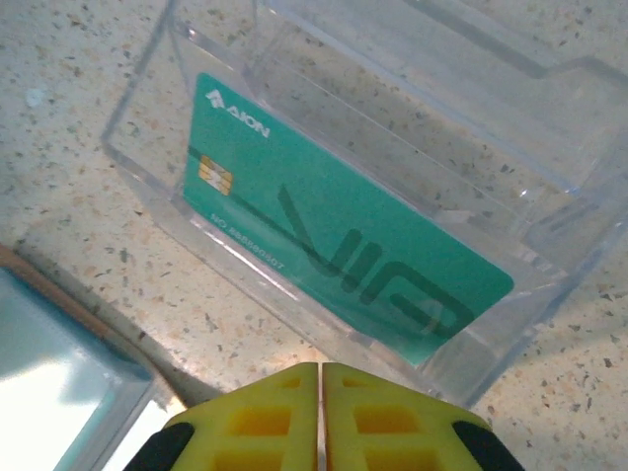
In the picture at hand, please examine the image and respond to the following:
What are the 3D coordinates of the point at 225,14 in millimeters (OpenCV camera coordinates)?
(-32, -80, 139)

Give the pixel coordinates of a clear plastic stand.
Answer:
(471,47)

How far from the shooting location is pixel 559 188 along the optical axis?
0.12 m

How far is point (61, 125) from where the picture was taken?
14.5 cm

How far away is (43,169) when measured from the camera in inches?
5.72

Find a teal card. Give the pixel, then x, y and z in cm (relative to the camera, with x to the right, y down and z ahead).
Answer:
(342,265), at (0.7, 0.8, 9.8)

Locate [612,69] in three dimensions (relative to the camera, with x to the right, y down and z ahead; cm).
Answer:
(9.4, -5.2, 12.0)

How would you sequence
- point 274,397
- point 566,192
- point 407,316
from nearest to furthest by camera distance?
point 274,397, point 407,316, point 566,192

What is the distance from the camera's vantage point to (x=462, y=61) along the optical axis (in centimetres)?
12.6

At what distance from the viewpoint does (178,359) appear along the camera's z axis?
0.439ft

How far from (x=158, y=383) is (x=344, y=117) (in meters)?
0.11

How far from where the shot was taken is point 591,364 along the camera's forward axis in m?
0.12

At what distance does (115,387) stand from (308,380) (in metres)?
0.08

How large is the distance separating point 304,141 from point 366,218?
0.86 inches

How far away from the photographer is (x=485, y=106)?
125mm

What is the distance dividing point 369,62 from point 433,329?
90 mm

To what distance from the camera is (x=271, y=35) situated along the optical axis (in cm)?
13.6

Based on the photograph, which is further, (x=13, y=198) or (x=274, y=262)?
(x=13, y=198)

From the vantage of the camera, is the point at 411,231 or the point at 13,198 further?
the point at 13,198
